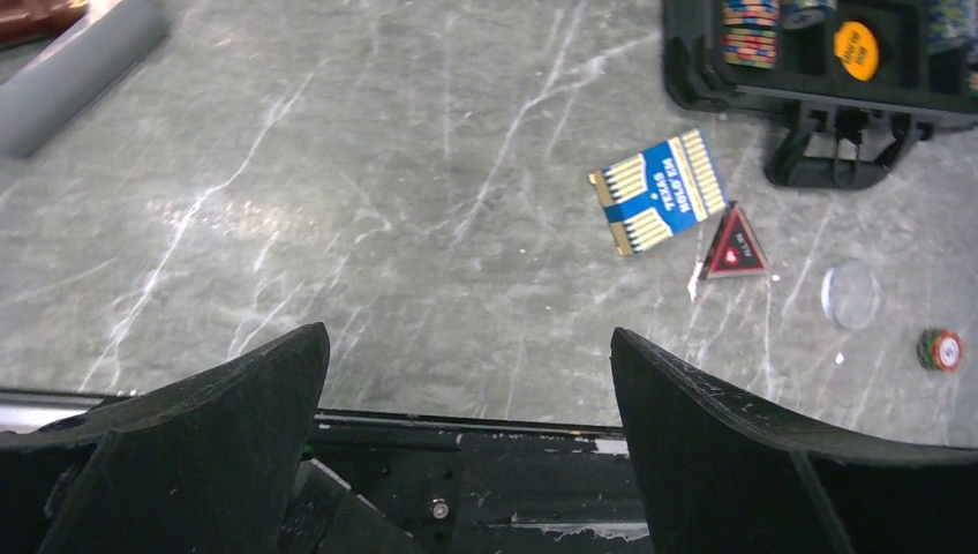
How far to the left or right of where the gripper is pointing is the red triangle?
20.3 centimeters to the right

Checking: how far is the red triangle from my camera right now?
approximately 39.8 centimeters

